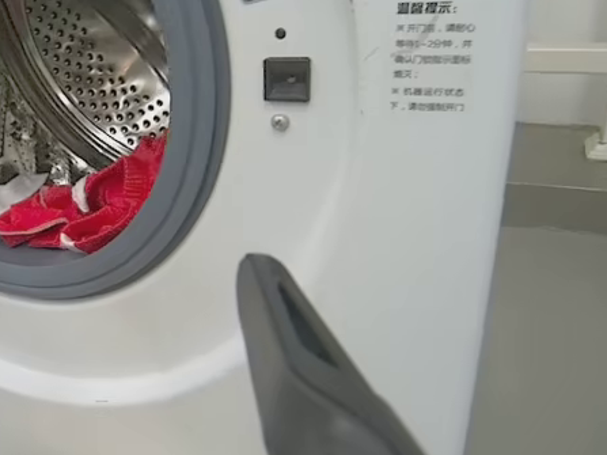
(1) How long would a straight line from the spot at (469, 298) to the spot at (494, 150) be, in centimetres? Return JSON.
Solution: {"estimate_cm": 7.6}
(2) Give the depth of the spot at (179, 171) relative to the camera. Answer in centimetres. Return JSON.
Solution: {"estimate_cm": 37.5}
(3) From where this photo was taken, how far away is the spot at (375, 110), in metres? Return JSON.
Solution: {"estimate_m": 0.320}
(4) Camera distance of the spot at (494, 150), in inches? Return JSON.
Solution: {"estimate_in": 12.6}
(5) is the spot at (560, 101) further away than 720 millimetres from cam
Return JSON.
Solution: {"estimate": true}
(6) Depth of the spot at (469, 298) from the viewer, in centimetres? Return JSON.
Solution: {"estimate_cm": 35.6}
